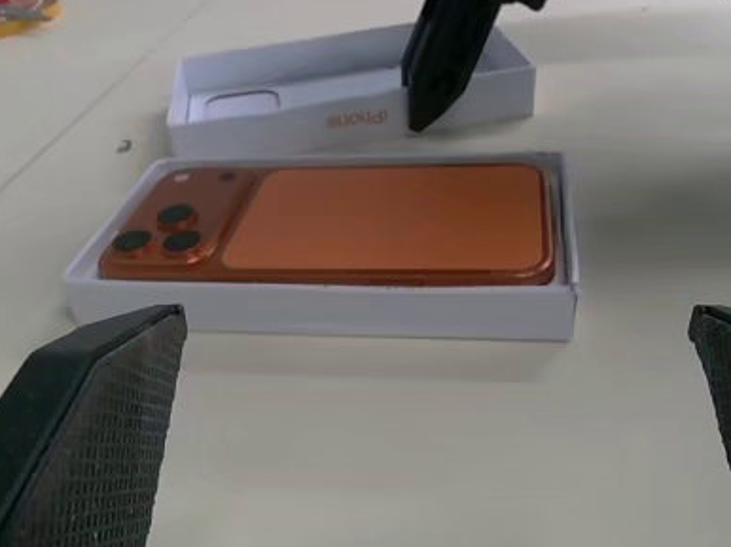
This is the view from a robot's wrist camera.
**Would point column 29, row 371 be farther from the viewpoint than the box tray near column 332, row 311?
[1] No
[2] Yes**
[1]

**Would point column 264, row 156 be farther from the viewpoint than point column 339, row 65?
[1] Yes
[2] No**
[2]

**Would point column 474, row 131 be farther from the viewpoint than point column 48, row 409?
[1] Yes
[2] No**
[1]

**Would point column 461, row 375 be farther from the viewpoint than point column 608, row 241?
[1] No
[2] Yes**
[1]

